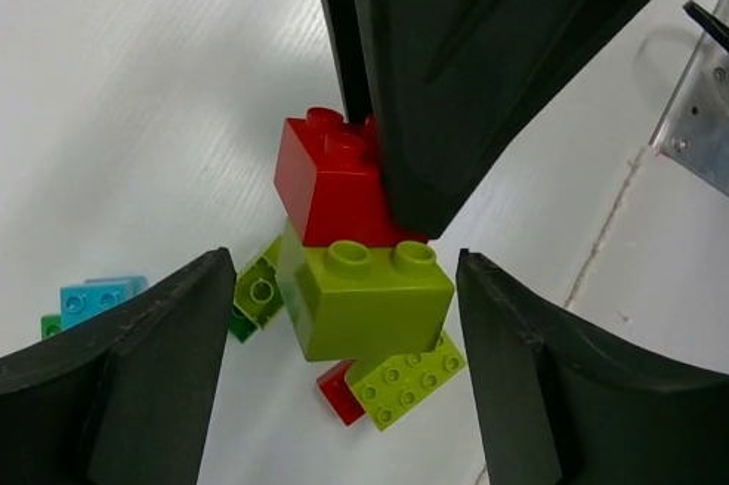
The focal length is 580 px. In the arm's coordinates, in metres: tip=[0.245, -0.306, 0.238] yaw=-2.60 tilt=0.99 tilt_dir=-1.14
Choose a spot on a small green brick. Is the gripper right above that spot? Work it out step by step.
Small green brick: at (358, 302)
Spot straight below the gripper: (343, 264)
Error right in the image ≈ -0.001 m
Error up in the image ≈ -0.008 m
Image right, in the arm's axes = (cos(yaw), sin(yaw)) = (cos(-2.60), sin(-2.60)) = (-0.857, -0.516)
Image up, in the arm's axes = (-sin(yaw), cos(yaw)) = (0.516, -0.857)
Move = error right × image right + error up × image up = -0.001 × (-0.857, -0.516) + (-0.008) × (0.516, -0.857) = (-0.003, 0.007) m
Target = tip + move = (0.245, -0.306) + (-0.003, 0.007) = (0.242, -0.299) m
Length of the move = √((-0.003)² + 0.007²) = 0.008 m
Lined up (within 0.02 m)? 0.008 < 0.02, so yes
